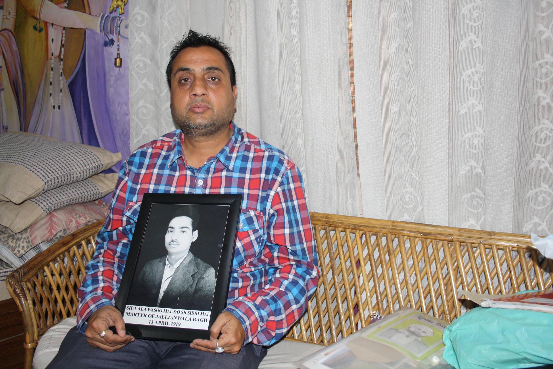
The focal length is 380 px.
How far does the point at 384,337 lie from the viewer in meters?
0.85

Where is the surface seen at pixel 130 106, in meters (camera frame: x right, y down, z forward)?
(-0.64, -0.34, 1.66)

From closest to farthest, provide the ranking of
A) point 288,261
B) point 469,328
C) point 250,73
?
point 469,328 < point 288,261 < point 250,73

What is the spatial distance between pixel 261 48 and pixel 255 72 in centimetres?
10

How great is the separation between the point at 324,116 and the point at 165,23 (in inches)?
31.5

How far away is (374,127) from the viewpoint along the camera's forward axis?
1.20 meters

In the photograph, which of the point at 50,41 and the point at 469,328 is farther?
the point at 50,41

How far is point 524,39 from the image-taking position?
100 cm

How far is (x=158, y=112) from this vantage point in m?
1.61

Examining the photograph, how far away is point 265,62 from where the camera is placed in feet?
4.49

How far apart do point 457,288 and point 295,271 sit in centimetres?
47

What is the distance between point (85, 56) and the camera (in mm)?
1899

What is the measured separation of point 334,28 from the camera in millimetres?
1232

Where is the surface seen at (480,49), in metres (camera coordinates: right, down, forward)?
(0.55, -0.37, 1.03)

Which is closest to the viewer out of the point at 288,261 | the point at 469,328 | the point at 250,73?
the point at 469,328

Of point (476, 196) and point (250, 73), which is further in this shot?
point (250, 73)

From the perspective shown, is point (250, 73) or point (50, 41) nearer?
point (250, 73)

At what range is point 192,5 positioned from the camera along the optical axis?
5.01 feet

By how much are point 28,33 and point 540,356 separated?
99.9 inches

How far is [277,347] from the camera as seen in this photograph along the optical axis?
44.7 inches

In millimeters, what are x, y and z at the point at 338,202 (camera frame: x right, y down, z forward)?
(209, 60, 1287)

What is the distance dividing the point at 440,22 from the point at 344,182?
55cm

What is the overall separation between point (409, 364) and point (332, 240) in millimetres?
527
